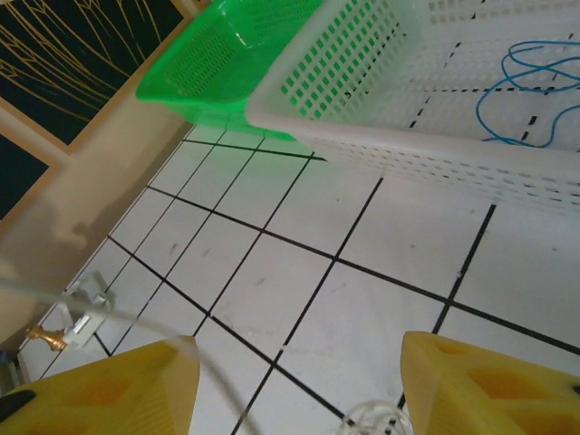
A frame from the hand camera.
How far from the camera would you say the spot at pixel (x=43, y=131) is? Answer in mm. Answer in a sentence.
The spot at pixel (x=43, y=131) has a depth from the camera of 545 mm.
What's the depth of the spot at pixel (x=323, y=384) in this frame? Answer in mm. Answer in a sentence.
The camera is separated from the spot at pixel (x=323, y=384) by 254 mm.
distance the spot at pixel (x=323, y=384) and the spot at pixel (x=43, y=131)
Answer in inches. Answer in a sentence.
The estimated distance from the spot at pixel (x=43, y=131) to the spot at pixel (x=323, y=384) is 22.0 in.
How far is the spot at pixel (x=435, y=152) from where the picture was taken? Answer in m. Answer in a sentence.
The spot at pixel (x=435, y=152) sits 0.182 m from the camera.
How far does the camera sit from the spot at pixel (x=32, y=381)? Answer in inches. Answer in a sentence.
In this image, the depth of the spot at pixel (x=32, y=381) is roughly 17.8 in.
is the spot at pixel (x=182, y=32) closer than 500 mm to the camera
no
